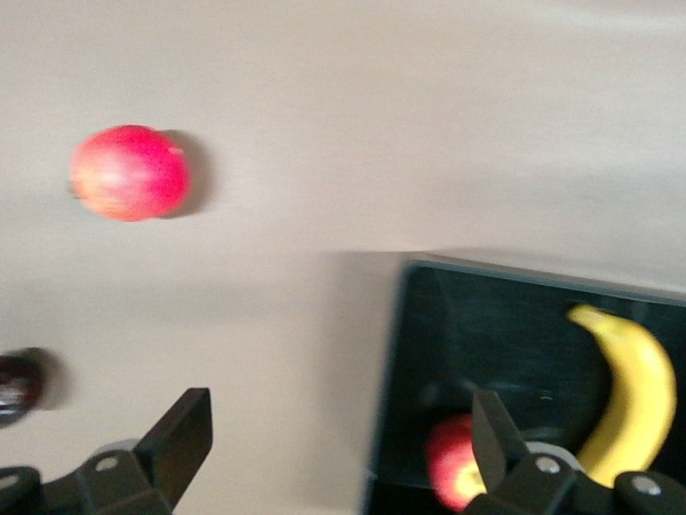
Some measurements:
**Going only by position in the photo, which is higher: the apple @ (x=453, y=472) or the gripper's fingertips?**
the gripper's fingertips

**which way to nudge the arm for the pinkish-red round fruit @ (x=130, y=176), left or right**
left

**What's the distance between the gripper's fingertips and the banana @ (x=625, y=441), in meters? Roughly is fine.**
0.32 meters

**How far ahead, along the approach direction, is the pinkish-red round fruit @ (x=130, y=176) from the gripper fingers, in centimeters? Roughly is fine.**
16 centimeters

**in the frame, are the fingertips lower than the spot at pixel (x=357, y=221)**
yes

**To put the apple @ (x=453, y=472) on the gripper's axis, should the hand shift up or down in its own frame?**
down

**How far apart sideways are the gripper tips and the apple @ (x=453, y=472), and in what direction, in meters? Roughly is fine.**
0.08 meters right

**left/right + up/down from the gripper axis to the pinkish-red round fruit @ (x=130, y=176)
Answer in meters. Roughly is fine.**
0.16 meters left, then 0.10 meters up

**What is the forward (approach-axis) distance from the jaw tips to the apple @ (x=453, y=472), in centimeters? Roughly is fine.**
17 centimeters

